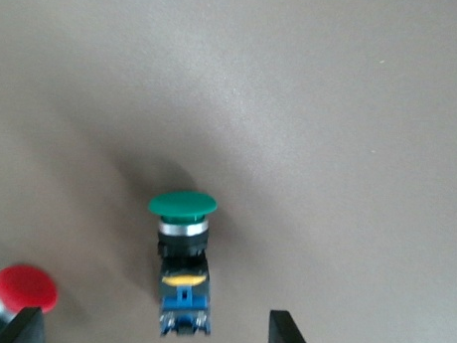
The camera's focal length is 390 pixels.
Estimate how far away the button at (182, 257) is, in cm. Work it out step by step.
Physical size ≈ 8.2 cm
Edge pixels: (182, 192), (182, 334)
Size in pixels = 334 − 192 = 142 px
Depth = focal length × physical size ÷ size in pixels = 390 × 8.2 ÷ 142 = 22.5 cm
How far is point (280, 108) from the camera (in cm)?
22.8
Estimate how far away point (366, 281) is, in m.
0.25
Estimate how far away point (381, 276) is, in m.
0.25
